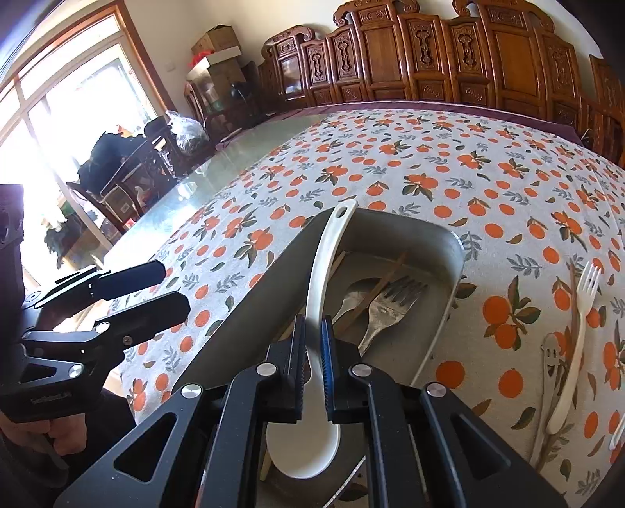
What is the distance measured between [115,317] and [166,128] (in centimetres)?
133.7

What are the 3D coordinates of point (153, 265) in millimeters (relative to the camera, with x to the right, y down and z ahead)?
(-113, 1, 146)

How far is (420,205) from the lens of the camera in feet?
0.803

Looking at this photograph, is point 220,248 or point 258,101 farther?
point 258,101

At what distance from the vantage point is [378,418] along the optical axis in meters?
0.054

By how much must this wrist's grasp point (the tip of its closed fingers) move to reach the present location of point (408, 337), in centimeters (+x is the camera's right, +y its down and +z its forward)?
(6.9, 1.7, 2.8)

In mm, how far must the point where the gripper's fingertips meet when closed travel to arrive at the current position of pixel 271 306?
61

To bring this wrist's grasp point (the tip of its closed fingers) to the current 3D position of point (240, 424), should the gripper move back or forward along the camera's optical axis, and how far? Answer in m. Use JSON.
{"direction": "back", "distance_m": 0.078}

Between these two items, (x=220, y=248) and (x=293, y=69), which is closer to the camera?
(x=220, y=248)

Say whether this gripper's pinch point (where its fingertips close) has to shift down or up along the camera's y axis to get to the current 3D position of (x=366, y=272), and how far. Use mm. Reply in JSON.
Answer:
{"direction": "up", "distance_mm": 28}

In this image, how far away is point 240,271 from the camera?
26.9 centimetres

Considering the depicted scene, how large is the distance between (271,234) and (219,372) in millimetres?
184

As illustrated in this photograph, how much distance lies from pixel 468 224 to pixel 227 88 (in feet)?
6.428

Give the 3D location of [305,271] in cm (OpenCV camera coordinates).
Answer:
(-0.5, 0.7, 20.2)

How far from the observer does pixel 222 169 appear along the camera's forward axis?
58.6cm

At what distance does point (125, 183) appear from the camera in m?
1.099

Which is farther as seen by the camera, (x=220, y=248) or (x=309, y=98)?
(x=309, y=98)

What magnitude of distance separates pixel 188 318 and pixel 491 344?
29.3cm

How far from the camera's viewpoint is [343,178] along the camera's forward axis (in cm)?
33.4

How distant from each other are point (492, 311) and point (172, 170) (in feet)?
5.337

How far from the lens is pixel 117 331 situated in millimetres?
80

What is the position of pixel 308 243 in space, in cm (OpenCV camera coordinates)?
(-0.2, -1.6, 19.6)

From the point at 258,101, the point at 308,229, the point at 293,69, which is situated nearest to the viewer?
the point at 308,229

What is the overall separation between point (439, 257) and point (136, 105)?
3.927m

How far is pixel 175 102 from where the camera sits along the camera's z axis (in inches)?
58.97

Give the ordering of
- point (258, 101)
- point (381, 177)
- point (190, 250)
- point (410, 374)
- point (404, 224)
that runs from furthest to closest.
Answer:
point (258, 101)
point (190, 250)
point (381, 177)
point (404, 224)
point (410, 374)

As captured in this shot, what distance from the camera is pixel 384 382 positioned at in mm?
69
